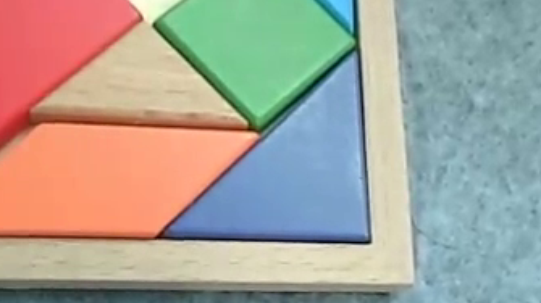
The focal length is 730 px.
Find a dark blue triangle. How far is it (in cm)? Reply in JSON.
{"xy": [302, 174], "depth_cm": 17.2}
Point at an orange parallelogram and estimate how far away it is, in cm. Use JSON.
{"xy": [84, 181], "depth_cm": 16.2}
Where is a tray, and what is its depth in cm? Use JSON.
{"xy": [390, 110], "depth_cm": 18.0}
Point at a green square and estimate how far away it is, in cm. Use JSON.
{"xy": [251, 28], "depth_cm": 17.7}
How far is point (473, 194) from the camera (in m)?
0.190
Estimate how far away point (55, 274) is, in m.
0.157
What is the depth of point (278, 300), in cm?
17.4
